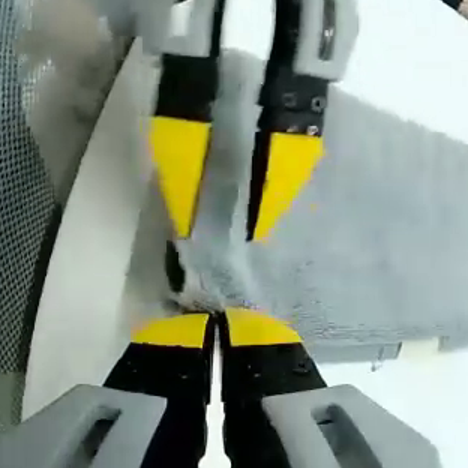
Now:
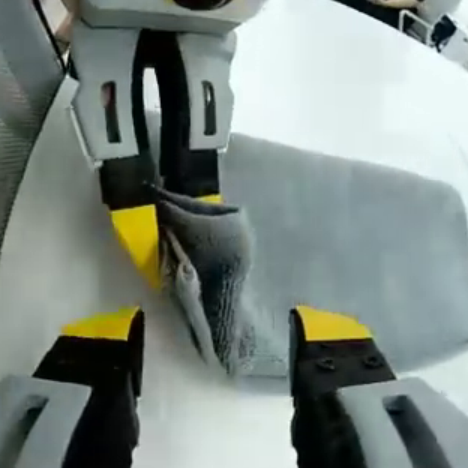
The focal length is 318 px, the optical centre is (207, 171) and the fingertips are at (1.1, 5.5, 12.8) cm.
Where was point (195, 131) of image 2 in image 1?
[306, 52]
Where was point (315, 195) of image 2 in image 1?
[397, 157]
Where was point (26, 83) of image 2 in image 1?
[106, 17]
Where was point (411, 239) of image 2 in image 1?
out of view
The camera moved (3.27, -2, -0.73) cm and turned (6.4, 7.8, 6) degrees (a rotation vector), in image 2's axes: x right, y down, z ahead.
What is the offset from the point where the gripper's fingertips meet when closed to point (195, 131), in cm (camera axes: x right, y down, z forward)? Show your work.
Match in image 1: (306, 52)
Lens distortion: too large to triangulate
Depth by eye ~ 15.3 cm
Right of the camera = (x - centre x) * depth / focal length = (195 - 207) * 15.3 / 318 = -0.6 cm
Down from the camera = (y - centre y) * depth / focal length = (131 - 171) * 15.3 / 318 = -1.9 cm
From the fingertips = (right, down, depth) - fingertips = (-0.6, -1.9, 15.3) - (1.1, 5.5, 12.8) = (-1.7, -7.4, 2.5) cm
Would the fingertips close on that exact spot? no
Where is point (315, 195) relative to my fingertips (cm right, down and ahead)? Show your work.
Match in image 1: (397, 157)
Lens distortion: too large to triangulate
Depth by eye ~ 24.6 cm
Right of the camera ~ 8.8 cm
Down from the camera ~ 2.0 cm
From the fingertips = (right, down, depth) - fingertips = (8.8, 2.0, 24.6) - (1.1, 5.5, 12.8) = (7.7, -3.5, 11.8) cm
Would the fingertips close on that exact spot? no
